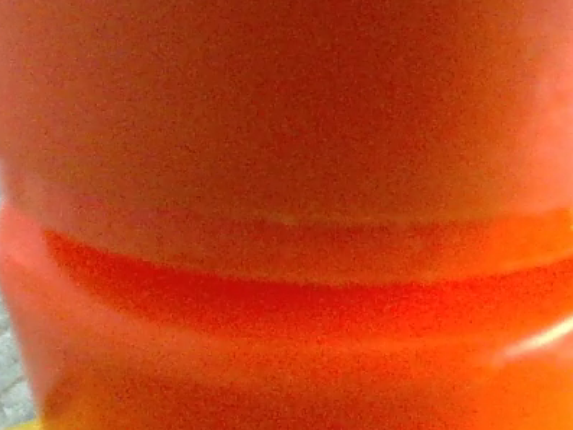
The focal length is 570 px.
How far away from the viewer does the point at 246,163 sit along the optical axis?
0.044m

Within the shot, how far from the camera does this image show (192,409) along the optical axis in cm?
4.7

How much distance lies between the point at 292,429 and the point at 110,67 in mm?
32

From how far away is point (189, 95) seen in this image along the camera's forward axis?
0.042 m

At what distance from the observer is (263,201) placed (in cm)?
4.5

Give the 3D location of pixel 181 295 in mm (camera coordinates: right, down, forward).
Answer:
(-9, 7, 49)

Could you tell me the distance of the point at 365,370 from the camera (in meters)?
0.045

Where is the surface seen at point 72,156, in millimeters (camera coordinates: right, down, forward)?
(-17, -5, 47)

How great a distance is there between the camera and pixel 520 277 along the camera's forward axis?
4.9cm

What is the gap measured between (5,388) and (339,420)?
43.8cm

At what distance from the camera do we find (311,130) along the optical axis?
1.66 inches

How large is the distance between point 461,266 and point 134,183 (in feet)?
0.092

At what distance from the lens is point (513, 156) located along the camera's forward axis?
4.3cm

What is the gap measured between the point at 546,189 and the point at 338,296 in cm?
1.9

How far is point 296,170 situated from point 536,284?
2.4 cm

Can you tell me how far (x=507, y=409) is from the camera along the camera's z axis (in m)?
0.047

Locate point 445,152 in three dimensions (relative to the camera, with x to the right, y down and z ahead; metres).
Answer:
(0.012, -0.005, 0.043)
